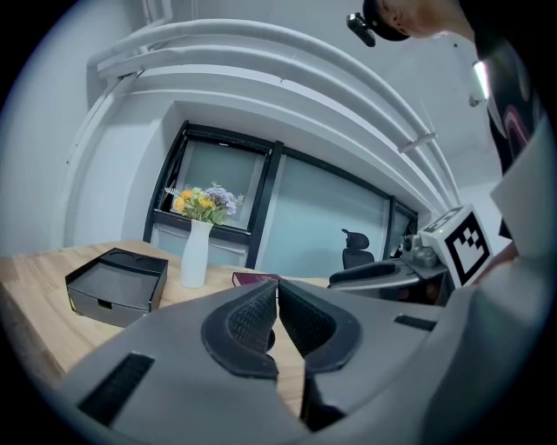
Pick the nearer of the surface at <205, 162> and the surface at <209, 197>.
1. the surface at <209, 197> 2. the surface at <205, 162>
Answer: 1. the surface at <209, 197>
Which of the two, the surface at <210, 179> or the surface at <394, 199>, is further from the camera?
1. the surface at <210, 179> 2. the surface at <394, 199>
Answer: 2. the surface at <394, 199>
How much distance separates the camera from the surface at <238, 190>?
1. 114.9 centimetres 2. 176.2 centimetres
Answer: 1. 114.9 centimetres
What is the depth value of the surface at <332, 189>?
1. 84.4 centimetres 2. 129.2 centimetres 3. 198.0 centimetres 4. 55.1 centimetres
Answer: 2. 129.2 centimetres
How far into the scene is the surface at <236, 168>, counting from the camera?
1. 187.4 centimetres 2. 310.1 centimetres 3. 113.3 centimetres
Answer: 3. 113.3 centimetres
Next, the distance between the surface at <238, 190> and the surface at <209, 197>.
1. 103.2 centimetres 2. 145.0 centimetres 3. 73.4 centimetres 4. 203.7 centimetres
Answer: 3. 73.4 centimetres
